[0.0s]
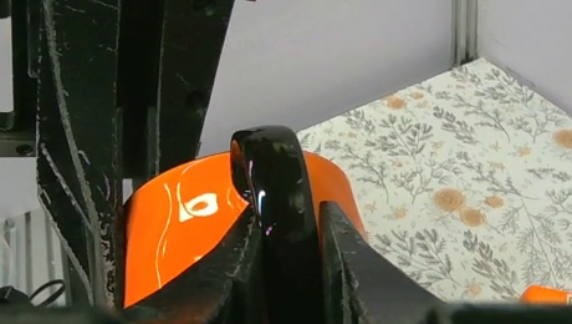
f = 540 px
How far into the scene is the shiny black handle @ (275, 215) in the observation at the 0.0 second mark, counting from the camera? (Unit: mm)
It's 129 mm away.
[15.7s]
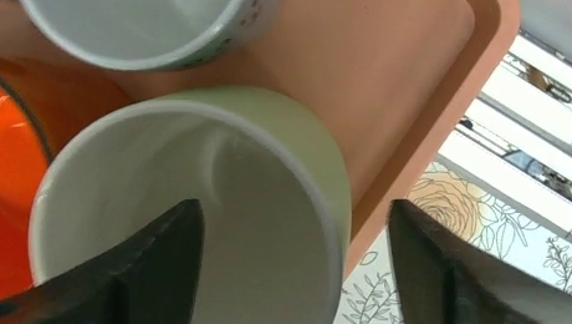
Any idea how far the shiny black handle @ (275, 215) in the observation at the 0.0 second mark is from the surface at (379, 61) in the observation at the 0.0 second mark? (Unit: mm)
Just about 795 mm.
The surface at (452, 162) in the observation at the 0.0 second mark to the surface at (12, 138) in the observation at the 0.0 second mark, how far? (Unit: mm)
Roughly 634 mm in a straight line.
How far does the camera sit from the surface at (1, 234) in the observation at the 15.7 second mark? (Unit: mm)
232 mm or so.
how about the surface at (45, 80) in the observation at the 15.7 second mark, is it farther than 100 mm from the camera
Yes
